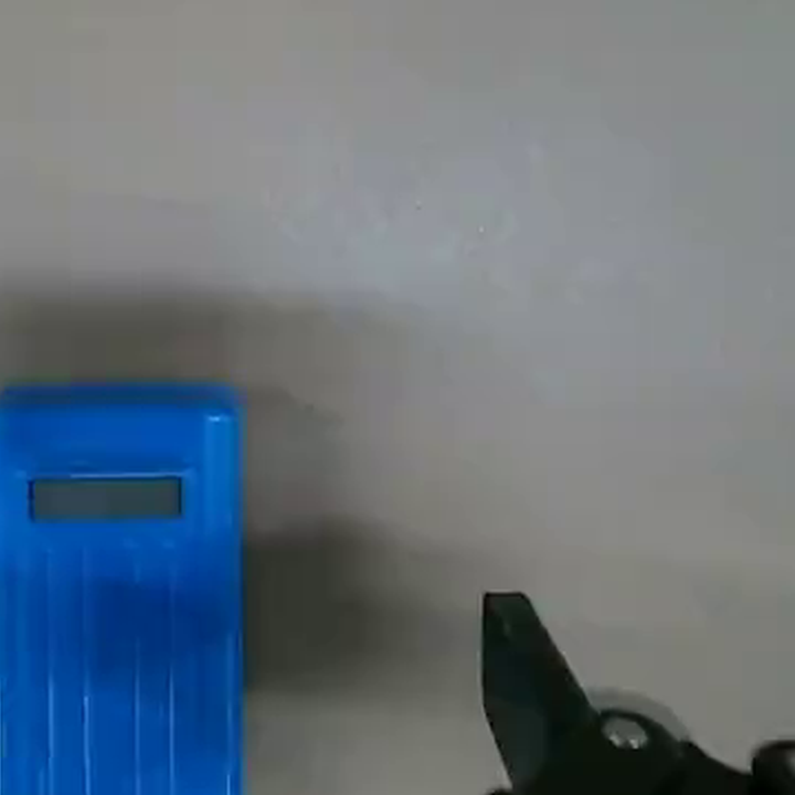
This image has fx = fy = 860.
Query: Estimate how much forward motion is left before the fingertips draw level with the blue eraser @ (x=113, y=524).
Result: 1.5 cm
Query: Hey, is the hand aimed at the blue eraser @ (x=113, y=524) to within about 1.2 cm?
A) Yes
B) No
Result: B
